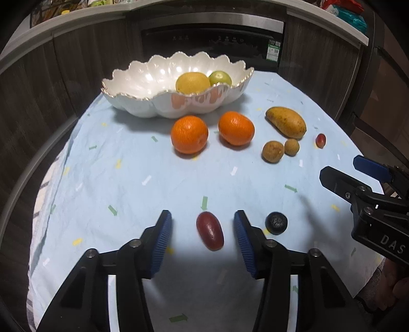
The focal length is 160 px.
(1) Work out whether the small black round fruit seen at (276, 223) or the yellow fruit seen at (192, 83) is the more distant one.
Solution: the yellow fruit
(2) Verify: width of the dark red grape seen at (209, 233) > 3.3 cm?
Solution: no
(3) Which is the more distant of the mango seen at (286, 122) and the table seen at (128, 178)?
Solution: the mango
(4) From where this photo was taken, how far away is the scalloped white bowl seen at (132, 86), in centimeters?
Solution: 27.7 cm
